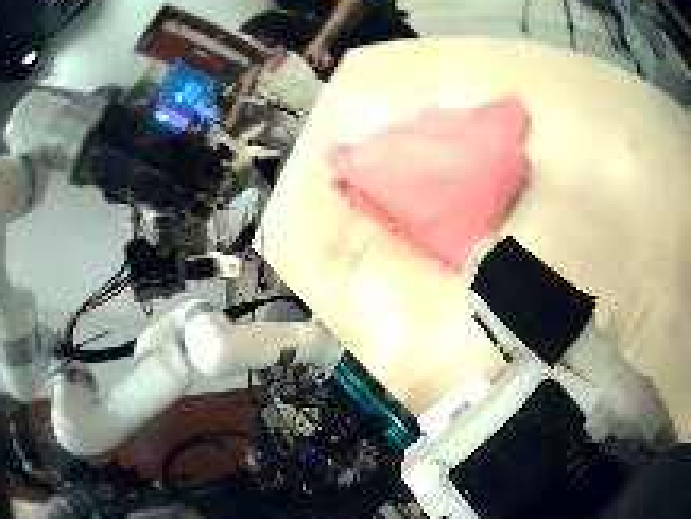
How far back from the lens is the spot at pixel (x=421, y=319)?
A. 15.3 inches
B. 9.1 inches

A

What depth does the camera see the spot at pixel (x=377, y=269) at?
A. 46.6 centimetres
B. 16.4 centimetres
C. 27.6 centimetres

A

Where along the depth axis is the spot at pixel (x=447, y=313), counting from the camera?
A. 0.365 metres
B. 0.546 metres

A

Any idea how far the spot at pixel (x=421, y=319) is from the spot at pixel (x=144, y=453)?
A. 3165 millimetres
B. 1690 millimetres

B

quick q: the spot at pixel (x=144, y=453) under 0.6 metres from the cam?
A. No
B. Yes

A

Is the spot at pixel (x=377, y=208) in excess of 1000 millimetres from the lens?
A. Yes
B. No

B

